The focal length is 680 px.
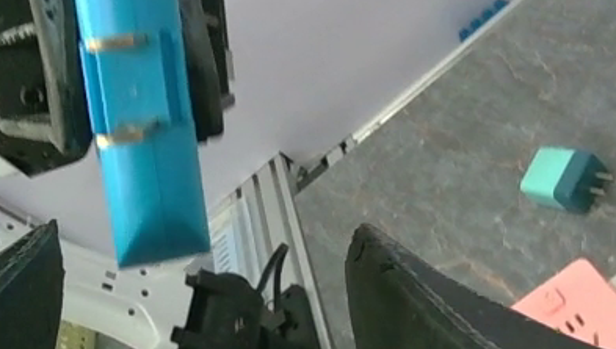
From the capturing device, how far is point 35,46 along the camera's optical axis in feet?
0.560

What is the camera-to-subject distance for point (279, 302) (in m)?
0.683

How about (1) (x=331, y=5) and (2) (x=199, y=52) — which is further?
(1) (x=331, y=5)

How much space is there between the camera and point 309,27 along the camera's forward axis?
76.0 cm

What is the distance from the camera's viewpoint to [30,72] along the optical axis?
6.74 inches

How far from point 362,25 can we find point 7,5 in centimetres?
62.9

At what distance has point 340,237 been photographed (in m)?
0.697

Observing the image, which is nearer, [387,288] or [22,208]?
[387,288]

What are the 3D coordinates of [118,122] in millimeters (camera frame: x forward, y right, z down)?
(102, -29, -8)

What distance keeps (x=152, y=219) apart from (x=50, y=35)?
52mm

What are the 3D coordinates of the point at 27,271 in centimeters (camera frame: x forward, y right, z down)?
(11.2, -4.8, 1.7)

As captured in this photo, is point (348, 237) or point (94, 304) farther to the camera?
point (348, 237)

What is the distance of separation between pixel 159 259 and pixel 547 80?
571 millimetres

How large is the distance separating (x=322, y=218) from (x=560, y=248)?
10.45 inches

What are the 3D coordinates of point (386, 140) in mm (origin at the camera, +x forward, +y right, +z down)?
(731, 79, -37)

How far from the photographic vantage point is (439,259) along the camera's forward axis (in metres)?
0.595

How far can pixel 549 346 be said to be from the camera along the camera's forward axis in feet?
0.283

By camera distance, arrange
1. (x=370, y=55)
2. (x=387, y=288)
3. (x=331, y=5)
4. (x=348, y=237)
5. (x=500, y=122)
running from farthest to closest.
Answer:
(x=370, y=55) → (x=331, y=5) → (x=348, y=237) → (x=500, y=122) → (x=387, y=288)

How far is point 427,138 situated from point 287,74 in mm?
191

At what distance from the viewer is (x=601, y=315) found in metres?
0.382

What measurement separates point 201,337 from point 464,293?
1.433 ft

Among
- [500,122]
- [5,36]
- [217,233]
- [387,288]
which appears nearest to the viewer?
[387,288]

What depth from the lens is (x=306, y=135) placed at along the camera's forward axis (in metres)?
0.851
